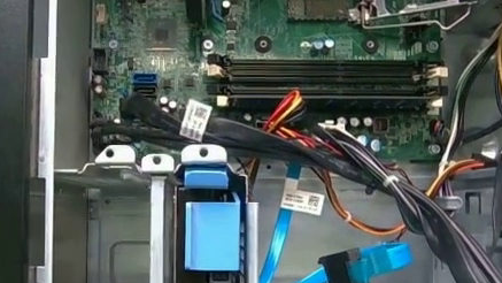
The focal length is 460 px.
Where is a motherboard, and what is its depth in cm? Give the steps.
Position in the image: (229, 8)
Endpoints: (93, 34), (440, 34)
Span in the image = 440 - 93 = 347 px
Actual span ~ 24.3 cm
Depth = focal length * actual span / span in the image = 460 * 24.3 / 347 = 32.2 cm
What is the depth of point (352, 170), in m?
0.261
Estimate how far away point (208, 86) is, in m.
0.307
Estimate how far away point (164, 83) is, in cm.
31.7
